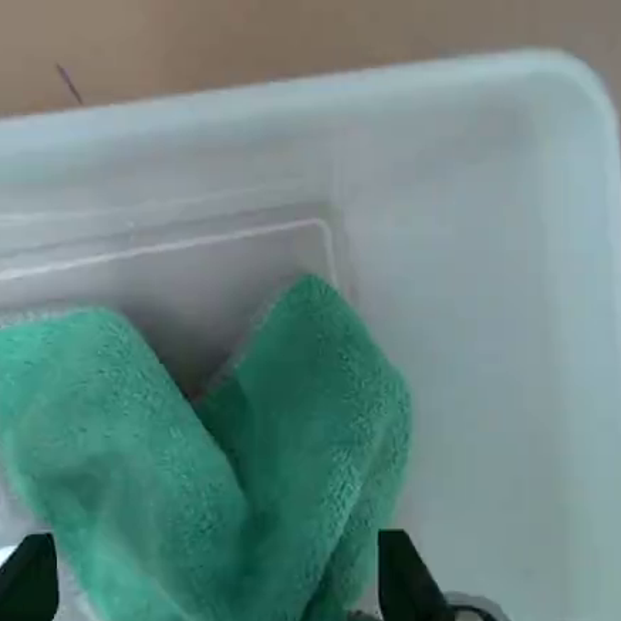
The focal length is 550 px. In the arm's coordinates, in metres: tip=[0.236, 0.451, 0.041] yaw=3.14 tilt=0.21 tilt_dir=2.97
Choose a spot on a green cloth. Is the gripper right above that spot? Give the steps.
Green cloth: at (209, 468)
Where the gripper would land: (222, 535)
Error right in the image ≈ -0.003 m
Error up in the image ≈ 0.022 m
Image right, in the arm's axes = (cos(yaw), sin(yaw)) = (cos(3.14), sin(3.14)) = (-1.000, 0.002)
Image up, in the arm's axes = (-sin(yaw), cos(yaw)) = (-0.002, -1.000)
Move = error right * image right + error up * image up = -0.003 * (-1.000, 0.002) + 0.022 * (-0.002, -1.000) = (0.003, -0.022) m
Target = tip + move = (0.236, 0.451) + (0.003, -0.022) = (0.239, 0.429) m
Length of the move = sqrt(0.003^2 + (-0.022)^2) = 0.022 m
Lined up (within 0.02 m)? 0.022 >= 0.02, so no
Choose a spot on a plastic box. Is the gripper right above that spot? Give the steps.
Plastic box: at (533, 355)
Where the gripper would land: (222, 535)
Error right in the image ≈ 0.132 m
Error up in the image ≈ 0.039 m
Image right, in the arm's axes = (cos(yaw), sin(yaw)) = (cos(3.14), sin(3.14)) = (-1.000, 0.002)
Image up, in the arm's axes = (-sin(yaw), cos(yaw)) = (-0.002, -1.000)
Move = error right * image right + error up * image up = 0.132 * (-1.000, 0.002) + 0.039 * (-0.002, -1.000) = (-0.132, -0.039) m
Target = tip + move = (0.236, 0.451) + (-0.132, -0.039) = (0.104, 0.412) m
Length of the move = sqrt((-0.132)^2 + (-0.039)^2) = 0.138 m
Lined up (within 0.02 m)? 0.138 >= 0.02, so no
